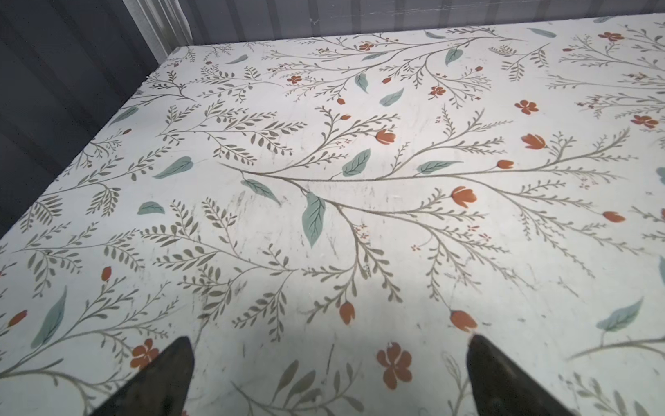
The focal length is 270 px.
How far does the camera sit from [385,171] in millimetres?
199

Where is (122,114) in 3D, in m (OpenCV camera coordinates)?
(-0.221, -0.092, 0.282)

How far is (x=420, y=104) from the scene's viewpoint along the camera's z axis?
238 millimetres

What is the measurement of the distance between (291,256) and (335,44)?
0.258 meters

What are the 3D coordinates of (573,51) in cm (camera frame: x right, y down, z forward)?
(22.9, -14.0, 25.8)

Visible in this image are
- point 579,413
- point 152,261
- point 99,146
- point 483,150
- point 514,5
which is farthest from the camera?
point 514,5

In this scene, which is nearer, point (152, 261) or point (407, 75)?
point (152, 261)

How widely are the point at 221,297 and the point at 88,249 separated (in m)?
0.110

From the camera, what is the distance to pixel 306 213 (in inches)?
7.33

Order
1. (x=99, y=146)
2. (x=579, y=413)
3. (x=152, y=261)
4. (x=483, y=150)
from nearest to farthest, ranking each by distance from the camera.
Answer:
(x=579, y=413)
(x=152, y=261)
(x=483, y=150)
(x=99, y=146)

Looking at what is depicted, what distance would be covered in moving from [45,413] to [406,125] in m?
0.269

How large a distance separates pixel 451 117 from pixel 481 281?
131 mm

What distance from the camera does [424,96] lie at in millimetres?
244

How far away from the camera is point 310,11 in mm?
359

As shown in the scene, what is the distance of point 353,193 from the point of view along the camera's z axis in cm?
19.1

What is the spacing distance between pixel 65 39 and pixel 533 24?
1.619 ft

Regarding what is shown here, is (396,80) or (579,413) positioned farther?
(396,80)

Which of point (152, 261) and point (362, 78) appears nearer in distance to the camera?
point (152, 261)

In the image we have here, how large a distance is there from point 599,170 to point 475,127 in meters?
0.079

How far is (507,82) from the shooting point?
0.242 meters

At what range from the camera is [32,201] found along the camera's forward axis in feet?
0.831

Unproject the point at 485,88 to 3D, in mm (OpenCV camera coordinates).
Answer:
(135, -99, 241)

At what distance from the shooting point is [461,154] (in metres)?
0.201
